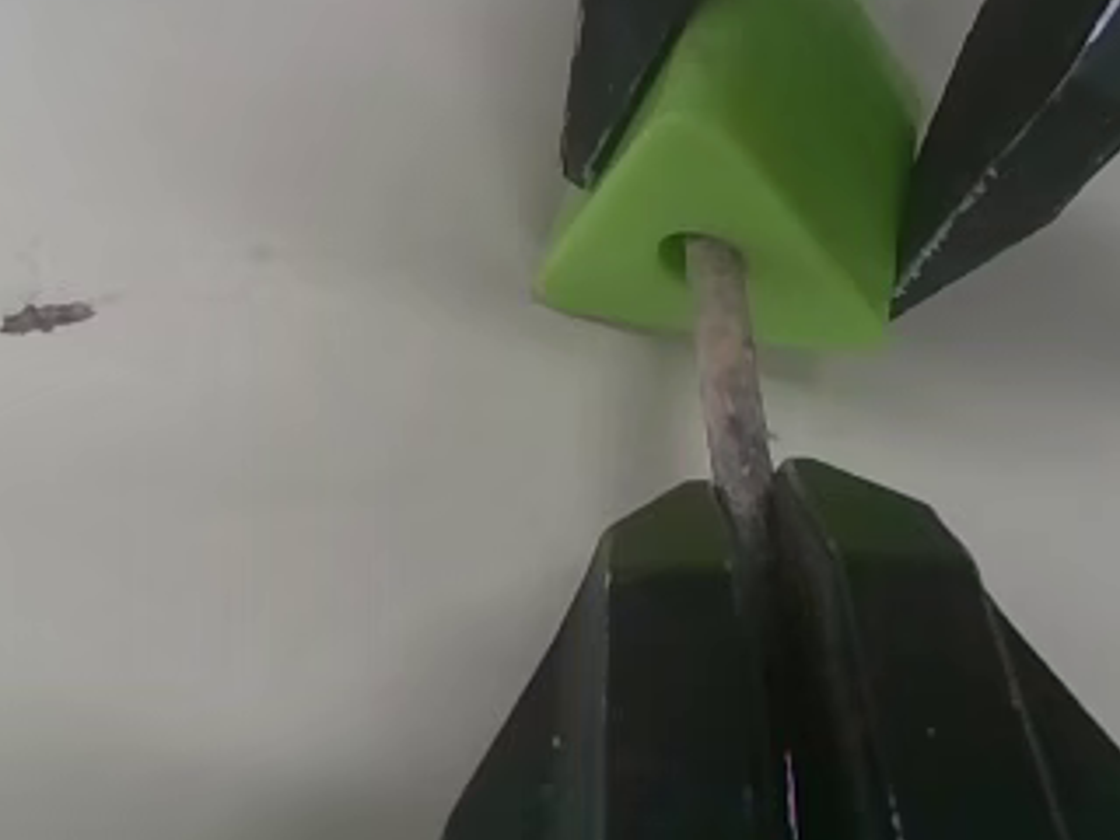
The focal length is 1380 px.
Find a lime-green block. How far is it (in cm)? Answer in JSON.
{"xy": [764, 145], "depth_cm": 11.0}
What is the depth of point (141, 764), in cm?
10.9
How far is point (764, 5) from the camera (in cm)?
11.3
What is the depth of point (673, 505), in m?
0.09
